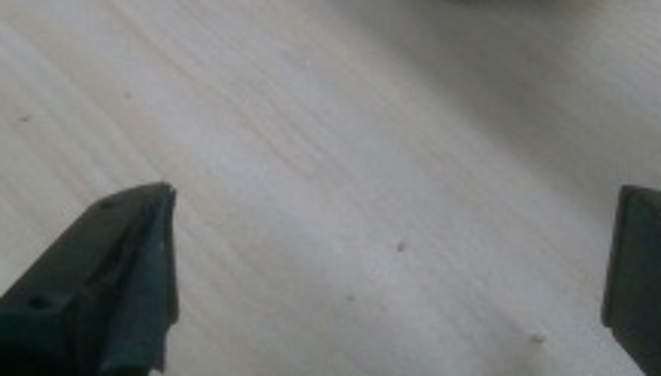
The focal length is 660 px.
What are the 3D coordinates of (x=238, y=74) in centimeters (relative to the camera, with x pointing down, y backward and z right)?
(-2.7, -15.5, -2.2)

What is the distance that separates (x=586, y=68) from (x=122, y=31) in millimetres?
112

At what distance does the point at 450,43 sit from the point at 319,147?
4.2cm

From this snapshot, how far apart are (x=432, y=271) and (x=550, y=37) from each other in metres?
0.067

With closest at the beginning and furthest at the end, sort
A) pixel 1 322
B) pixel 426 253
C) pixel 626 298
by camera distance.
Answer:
pixel 1 322, pixel 626 298, pixel 426 253

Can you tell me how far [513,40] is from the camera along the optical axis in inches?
6.26

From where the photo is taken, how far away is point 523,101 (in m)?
0.152

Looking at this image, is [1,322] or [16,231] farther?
[16,231]

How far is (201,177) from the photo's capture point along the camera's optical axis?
144 mm

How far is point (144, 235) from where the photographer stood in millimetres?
84

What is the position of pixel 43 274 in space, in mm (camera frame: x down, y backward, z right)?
(9, -70, -30)

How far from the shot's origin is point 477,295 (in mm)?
133

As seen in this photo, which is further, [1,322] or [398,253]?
[398,253]

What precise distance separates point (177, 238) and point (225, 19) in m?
0.058

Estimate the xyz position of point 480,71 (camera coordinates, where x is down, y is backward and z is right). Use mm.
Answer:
(-28, -156, 35)

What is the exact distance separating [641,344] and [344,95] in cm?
8.5

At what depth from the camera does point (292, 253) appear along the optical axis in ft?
0.448

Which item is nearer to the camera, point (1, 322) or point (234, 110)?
point (1, 322)

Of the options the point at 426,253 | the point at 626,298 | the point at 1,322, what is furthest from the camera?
the point at 426,253

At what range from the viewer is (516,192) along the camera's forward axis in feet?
0.467

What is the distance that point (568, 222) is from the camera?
0.140 m

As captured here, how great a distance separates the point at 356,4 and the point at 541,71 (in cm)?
4.8

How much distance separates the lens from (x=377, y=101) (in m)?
0.152
